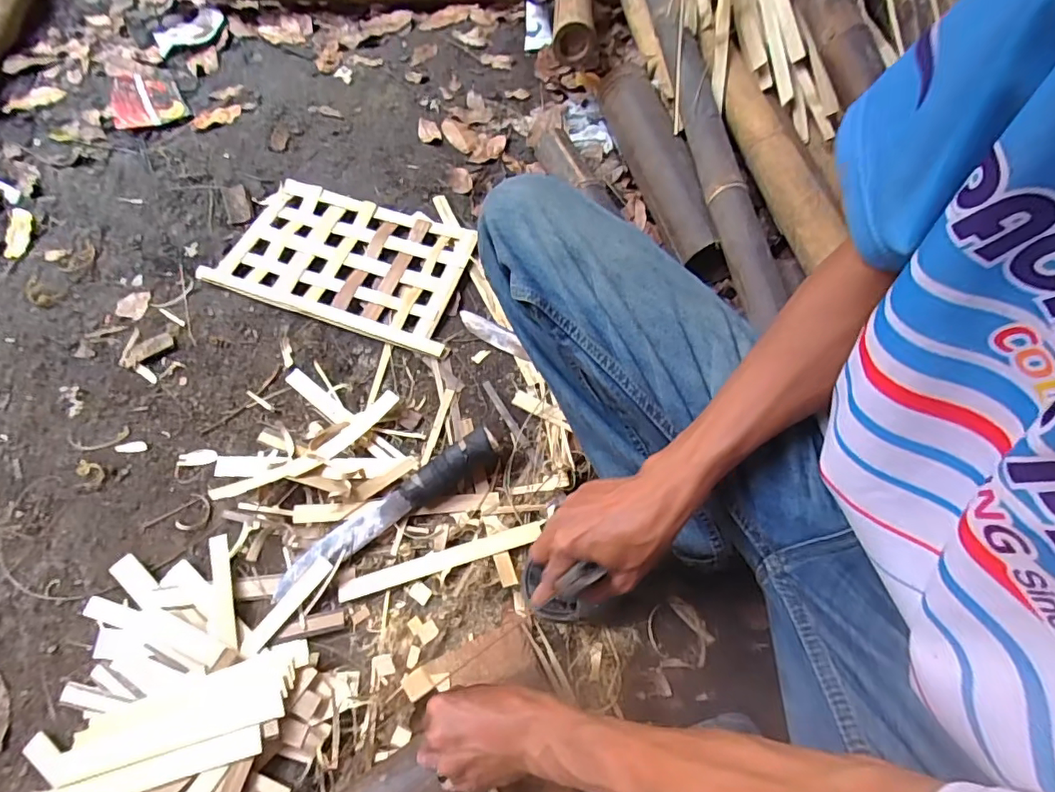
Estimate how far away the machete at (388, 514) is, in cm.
63.9
